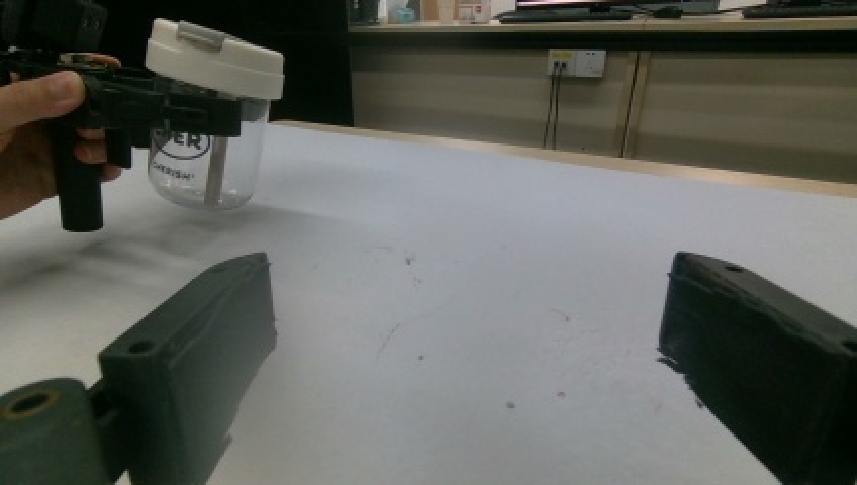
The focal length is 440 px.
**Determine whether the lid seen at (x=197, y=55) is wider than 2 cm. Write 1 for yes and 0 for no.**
1

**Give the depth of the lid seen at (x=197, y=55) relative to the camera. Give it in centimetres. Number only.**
26.7

